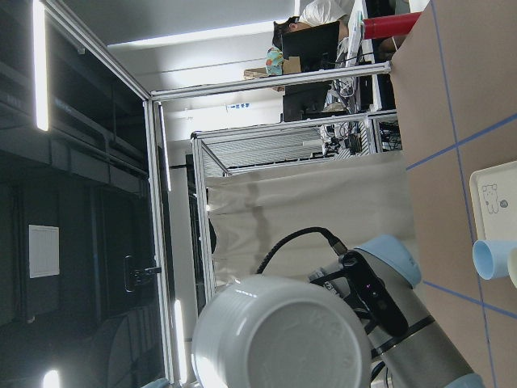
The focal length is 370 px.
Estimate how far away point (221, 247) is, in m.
1.962
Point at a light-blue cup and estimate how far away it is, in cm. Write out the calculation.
Location: (490, 254)
Opposite edges: (494, 240), (494, 277)
Span in pixels = 277 − 240 = 37 px
True span ≈ 6.9 cm
Depth = focal length × true span / span in pixels = 370 × 6.9 / 37 = 69.0 cm
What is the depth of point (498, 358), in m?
0.860
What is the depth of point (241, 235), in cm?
195.7
